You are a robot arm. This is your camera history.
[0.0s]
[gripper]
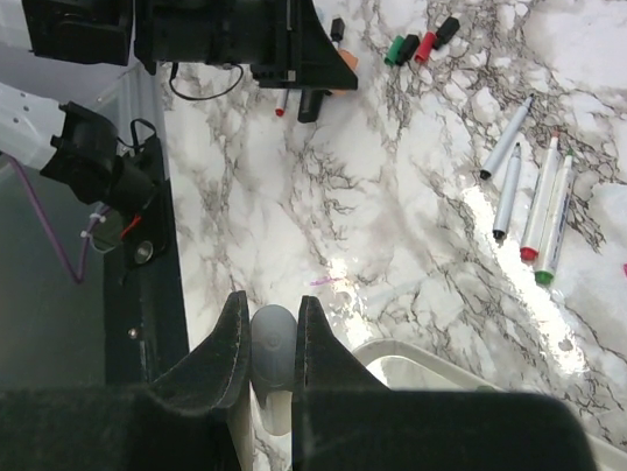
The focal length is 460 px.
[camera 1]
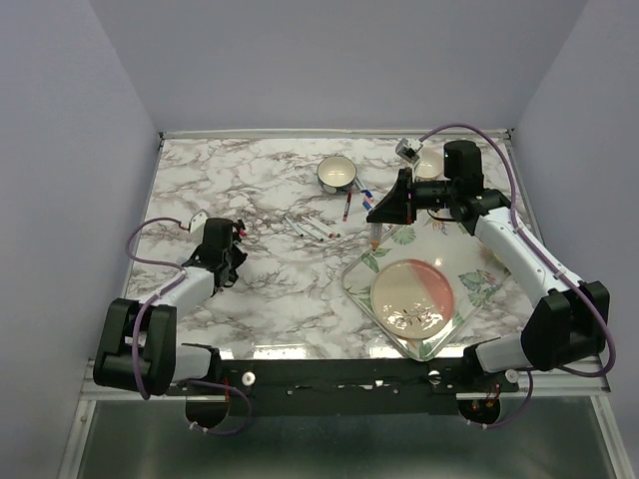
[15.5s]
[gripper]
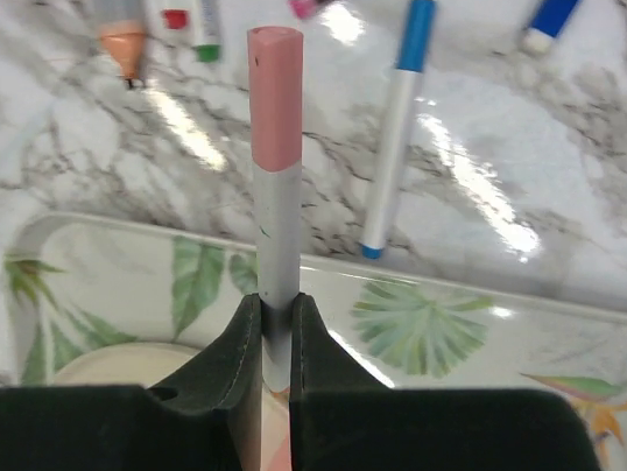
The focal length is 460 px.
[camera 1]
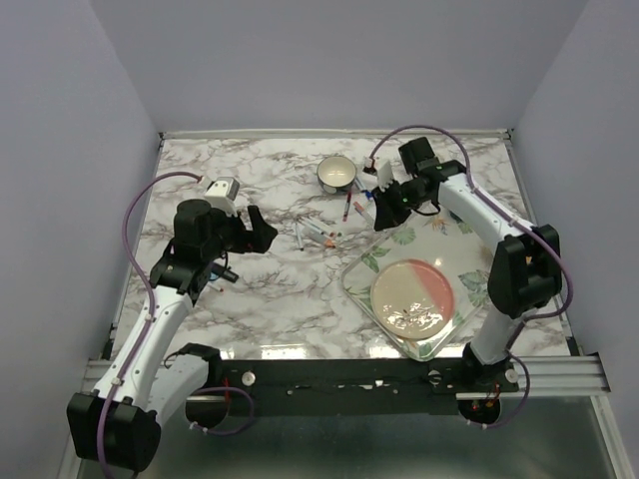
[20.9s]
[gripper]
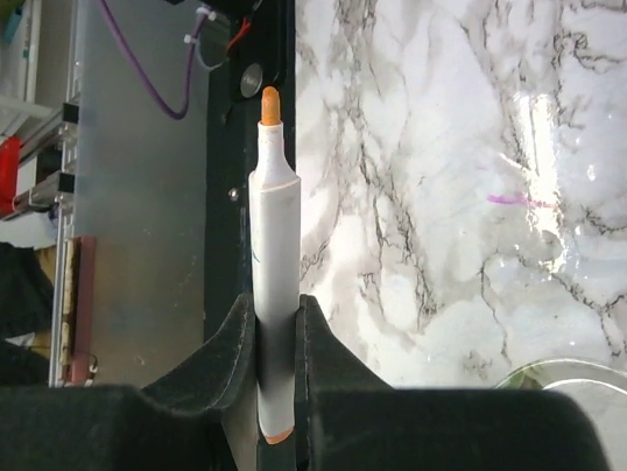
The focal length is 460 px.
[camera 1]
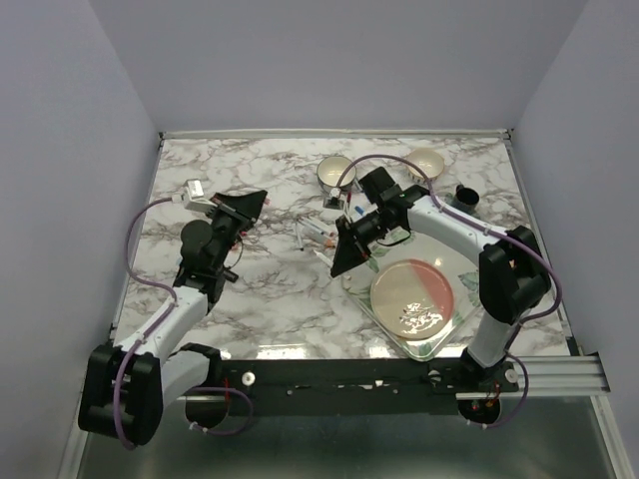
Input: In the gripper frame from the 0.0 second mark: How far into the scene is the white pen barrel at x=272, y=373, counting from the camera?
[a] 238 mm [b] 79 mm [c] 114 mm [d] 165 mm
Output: [c]
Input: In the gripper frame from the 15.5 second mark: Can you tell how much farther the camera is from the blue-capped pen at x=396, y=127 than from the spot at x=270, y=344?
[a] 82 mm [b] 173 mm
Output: [a]
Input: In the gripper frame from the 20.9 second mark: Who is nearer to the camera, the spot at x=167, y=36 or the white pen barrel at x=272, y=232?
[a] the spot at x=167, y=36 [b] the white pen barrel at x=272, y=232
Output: [b]
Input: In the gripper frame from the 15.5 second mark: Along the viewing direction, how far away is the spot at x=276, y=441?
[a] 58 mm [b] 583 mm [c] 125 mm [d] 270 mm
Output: [d]
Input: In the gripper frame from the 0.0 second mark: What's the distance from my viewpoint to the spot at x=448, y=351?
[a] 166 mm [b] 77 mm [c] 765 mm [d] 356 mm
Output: [d]
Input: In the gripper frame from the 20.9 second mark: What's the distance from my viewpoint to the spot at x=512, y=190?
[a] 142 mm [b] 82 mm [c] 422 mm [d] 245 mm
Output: [d]
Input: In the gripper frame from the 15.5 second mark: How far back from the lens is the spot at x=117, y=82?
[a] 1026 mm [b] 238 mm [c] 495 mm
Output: [b]
